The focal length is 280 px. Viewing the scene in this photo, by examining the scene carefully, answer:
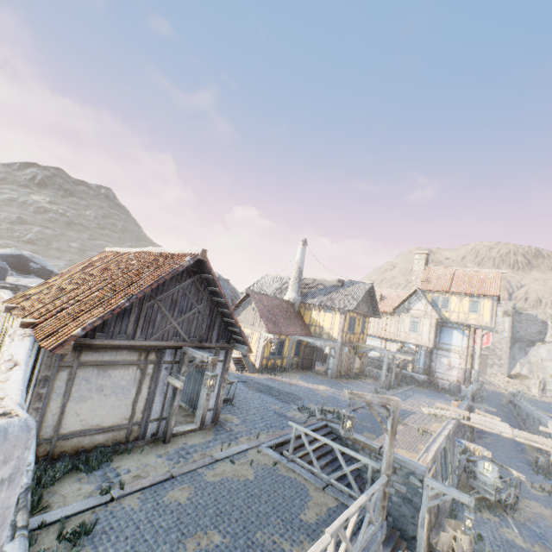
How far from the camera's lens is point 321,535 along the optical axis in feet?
20.1

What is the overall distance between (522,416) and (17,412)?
39676 millimetres

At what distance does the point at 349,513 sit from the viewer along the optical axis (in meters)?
5.23

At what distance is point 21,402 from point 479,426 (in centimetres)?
2205

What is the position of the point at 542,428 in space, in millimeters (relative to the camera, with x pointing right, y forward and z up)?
(19010, 19719, -10876)

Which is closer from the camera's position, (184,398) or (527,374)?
(184,398)

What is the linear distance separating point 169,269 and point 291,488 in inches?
272

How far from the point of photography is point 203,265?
867 cm

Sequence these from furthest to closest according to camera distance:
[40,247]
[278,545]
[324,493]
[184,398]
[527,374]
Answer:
[40,247], [527,374], [184,398], [324,493], [278,545]

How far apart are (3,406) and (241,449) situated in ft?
25.5

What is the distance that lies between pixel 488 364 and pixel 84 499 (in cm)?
6639

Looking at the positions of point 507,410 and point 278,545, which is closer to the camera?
point 278,545

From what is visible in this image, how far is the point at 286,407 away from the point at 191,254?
9.66 m

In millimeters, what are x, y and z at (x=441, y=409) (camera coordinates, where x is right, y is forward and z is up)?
(11744, 19625, -9475)

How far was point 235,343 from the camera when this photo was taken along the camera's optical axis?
10.5 metres

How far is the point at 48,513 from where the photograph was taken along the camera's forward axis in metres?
5.28

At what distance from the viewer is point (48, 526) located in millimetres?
5082

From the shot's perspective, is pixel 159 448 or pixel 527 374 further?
pixel 527 374

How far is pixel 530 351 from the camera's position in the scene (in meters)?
51.7

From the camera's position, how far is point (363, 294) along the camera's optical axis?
24469 mm

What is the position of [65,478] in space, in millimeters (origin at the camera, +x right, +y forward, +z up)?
(-4824, 6340, -4646)

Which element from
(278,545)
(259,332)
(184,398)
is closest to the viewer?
(278,545)

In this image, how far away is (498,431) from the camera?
53.6 feet
